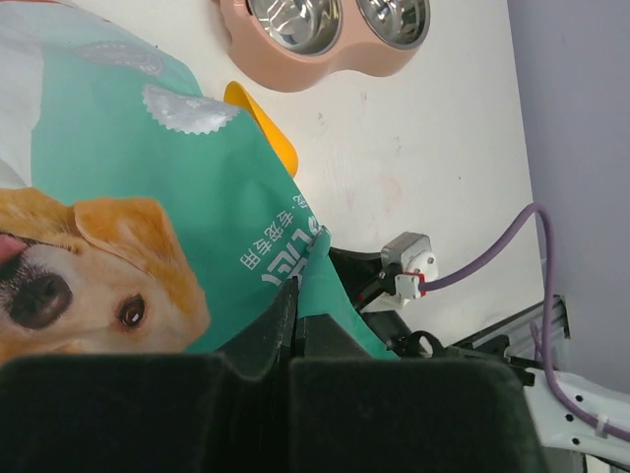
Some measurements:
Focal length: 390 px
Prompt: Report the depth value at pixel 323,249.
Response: 16.8 cm.

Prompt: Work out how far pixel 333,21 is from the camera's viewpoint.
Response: 45.3 cm.

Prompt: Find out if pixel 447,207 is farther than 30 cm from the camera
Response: Yes.

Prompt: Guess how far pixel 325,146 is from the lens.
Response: 49.3 cm.

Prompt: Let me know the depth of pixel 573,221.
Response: 73.5 cm.

